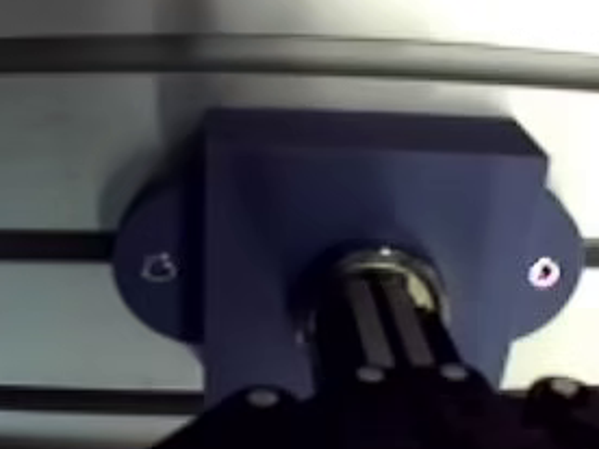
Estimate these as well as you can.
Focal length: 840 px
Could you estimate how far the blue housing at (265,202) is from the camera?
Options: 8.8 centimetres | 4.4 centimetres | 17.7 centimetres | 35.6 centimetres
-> 17.7 centimetres
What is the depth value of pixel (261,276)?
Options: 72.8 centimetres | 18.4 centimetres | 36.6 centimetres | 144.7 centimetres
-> 18.4 centimetres
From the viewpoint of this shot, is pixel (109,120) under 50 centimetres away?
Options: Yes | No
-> Yes
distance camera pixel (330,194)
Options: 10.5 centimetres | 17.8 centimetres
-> 17.8 centimetres
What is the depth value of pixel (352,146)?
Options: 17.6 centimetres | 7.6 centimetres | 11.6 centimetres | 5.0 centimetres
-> 17.6 centimetres
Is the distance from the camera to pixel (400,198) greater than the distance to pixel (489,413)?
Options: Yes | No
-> Yes
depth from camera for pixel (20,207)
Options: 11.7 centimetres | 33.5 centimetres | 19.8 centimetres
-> 19.8 centimetres
